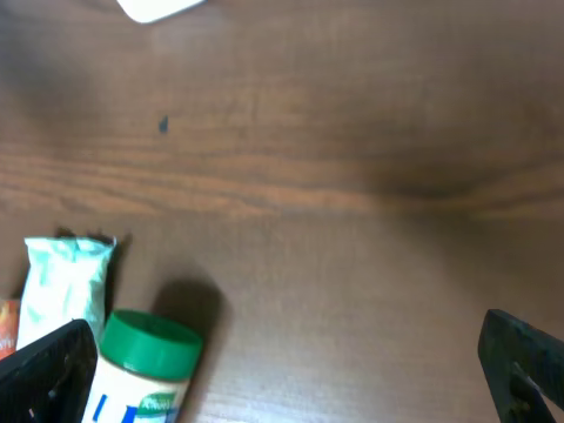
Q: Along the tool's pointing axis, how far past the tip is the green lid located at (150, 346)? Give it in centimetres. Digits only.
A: 10.5
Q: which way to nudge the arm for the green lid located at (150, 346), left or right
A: left
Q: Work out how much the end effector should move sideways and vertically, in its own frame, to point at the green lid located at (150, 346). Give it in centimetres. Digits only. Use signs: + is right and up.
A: -8.0, -10.2
